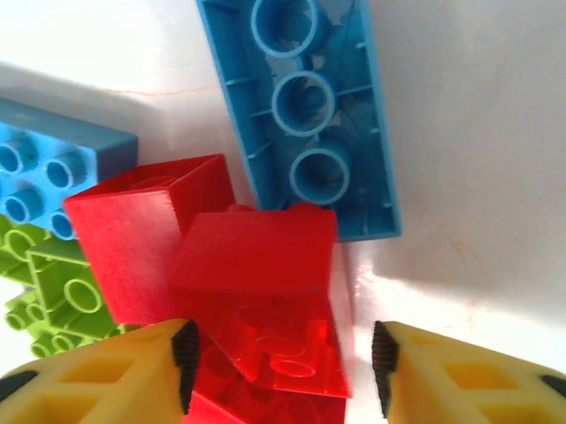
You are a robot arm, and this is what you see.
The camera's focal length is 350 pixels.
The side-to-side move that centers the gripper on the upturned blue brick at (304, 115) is 0.004 m to the right.
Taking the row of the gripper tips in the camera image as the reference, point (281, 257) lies above it.
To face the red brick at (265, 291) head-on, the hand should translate 0.004 m to the left and 0.031 m up.
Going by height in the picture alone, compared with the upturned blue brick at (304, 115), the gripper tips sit lower.
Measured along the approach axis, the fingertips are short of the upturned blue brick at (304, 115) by 0.012 m.
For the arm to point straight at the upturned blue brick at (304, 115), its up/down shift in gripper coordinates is 0.056 m up.
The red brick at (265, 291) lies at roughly 0.062 m from the camera.
